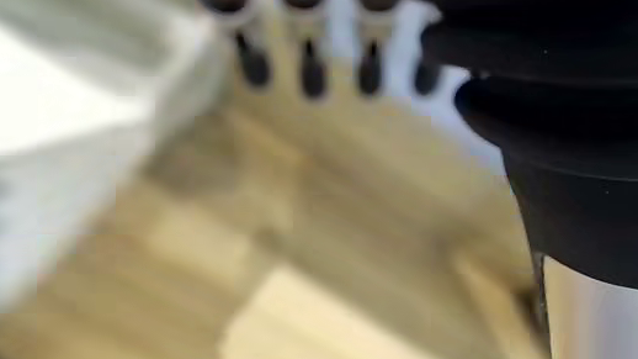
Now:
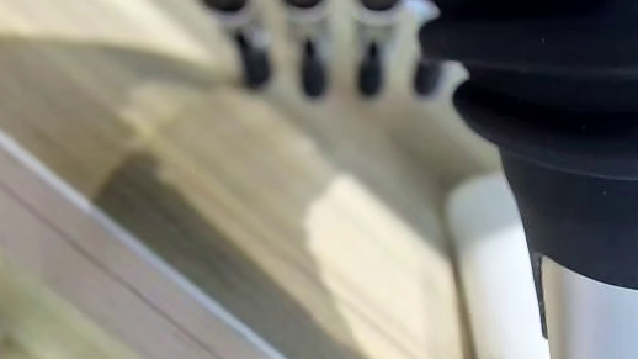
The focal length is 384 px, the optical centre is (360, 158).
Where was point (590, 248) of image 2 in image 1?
on the gripper
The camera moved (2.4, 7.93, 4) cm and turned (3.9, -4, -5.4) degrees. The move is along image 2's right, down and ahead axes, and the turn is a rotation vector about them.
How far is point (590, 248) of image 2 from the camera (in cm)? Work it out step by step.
In image 1: it moves with the camera, so can't triangulate
Depth ~ 8.4 cm
